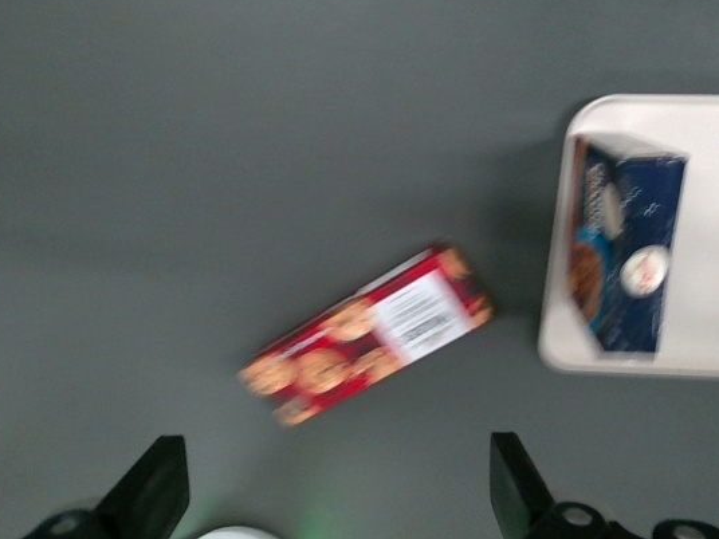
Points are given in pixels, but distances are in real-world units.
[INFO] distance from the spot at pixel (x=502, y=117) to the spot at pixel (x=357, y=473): 0.392 m
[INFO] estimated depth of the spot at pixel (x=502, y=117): 0.411 m
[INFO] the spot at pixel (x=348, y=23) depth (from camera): 0.401 m
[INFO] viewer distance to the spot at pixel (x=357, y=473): 0.562 m
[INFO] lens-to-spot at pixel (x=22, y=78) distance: 0.441 m
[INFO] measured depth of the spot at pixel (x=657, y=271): 0.283 m
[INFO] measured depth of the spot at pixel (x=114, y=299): 0.514 m
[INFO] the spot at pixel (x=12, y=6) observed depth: 0.421 m
